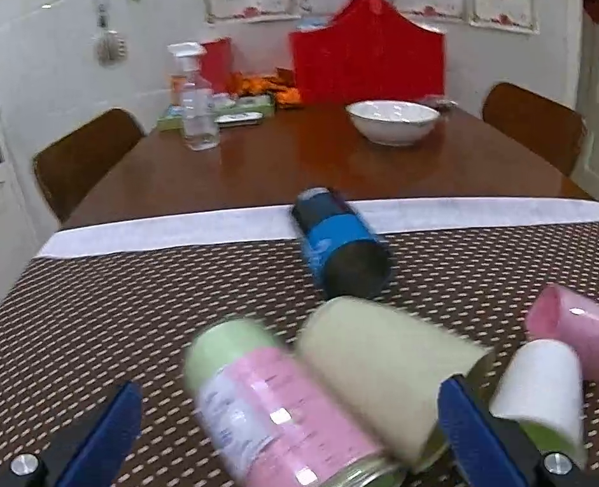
Question: please estimate depth for the beige cup seen at (381, 365)
A: 363 millimeters B: 196 millimeters C: 106 millimeters
Answer: B

Question: please estimate depth for the blue cup seen at (340, 247)
A: 70 millimeters B: 309 millimeters C: 115 millimeters D: 189 millimeters
Answer: B

Question: please estimate depth for the pink cup seen at (582, 330)
A: 218 millimeters B: 133 millimeters
Answer: A

Question: please estimate depth for the white cup seen at (543, 390)
A: 244 millimeters B: 169 millimeters
Answer: B

Question: please estimate depth for the spot at pixel (399, 460)
A: 106 millimeters B: 291 millimeters C: 483 millimeters D: 175 millimeters
Answer: D

Question: please estimate depth for the spot at pixel (209, 141)
A: 757 millimeters B: 1542 millimeters
Answer: A

Question: What is the depth value of the spot at pixel (26, 314)?
A: 342 millimeters B: 159 millimeters C: 74 millimeters
Answer: A

